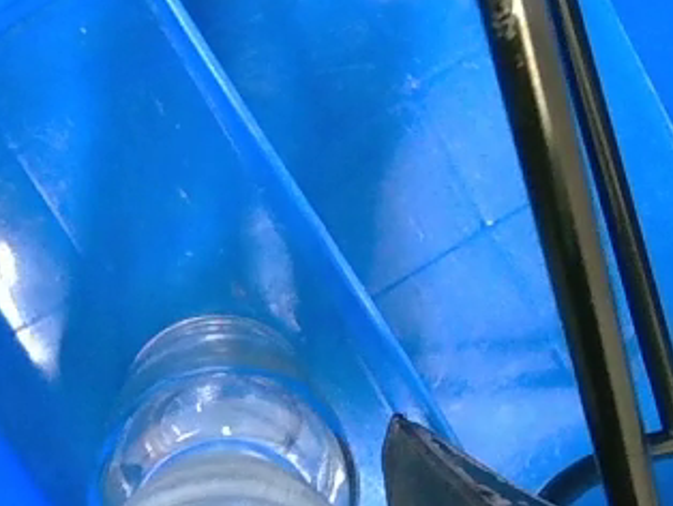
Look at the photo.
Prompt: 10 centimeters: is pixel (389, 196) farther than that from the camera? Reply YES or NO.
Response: YES

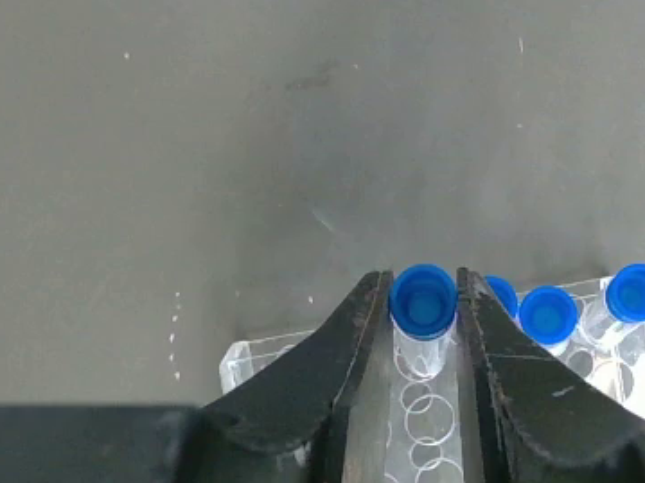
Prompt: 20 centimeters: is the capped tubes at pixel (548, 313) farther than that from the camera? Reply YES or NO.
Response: NO

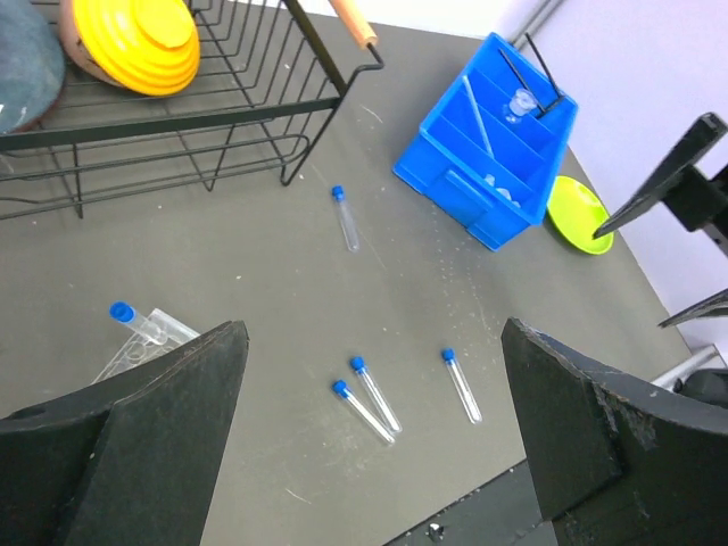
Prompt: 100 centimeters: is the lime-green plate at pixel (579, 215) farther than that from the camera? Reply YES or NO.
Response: NO

